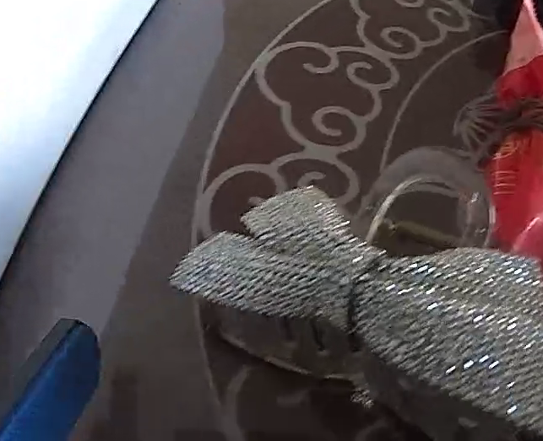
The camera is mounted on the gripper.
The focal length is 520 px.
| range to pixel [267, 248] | 10.7 centimeters |
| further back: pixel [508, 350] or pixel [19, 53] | pixel [19, 53] |
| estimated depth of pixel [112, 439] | 12.3 centimeters |
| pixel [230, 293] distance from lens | 10.7 centimeters |
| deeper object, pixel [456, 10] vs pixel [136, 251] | pixel [456, 10] |
